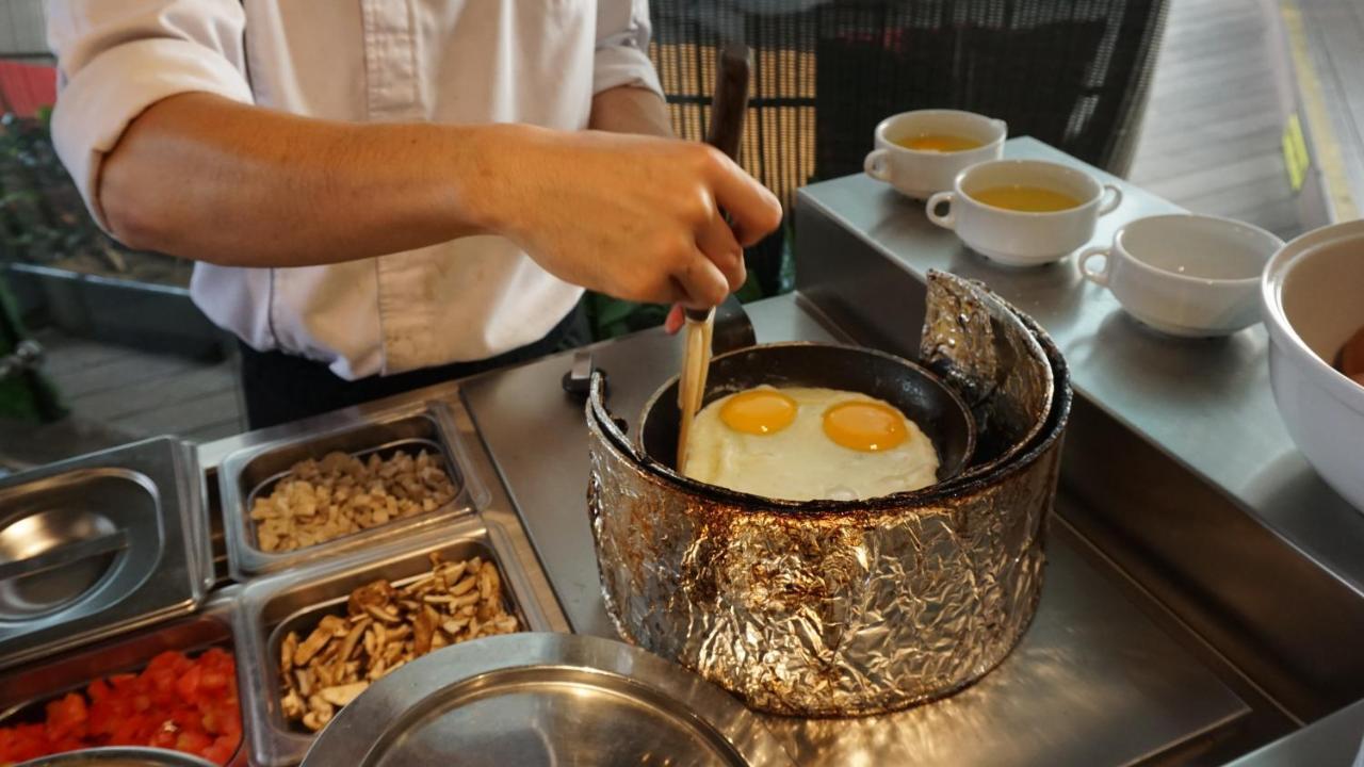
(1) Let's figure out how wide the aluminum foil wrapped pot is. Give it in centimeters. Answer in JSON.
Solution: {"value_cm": 22.9}
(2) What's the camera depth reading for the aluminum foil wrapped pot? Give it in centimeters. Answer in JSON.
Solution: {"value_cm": 61.9}
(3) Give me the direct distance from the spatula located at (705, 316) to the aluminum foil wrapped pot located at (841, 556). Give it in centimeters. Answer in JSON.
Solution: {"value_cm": 16.2}
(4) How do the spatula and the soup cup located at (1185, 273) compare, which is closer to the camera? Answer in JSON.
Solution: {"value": "spatula"}
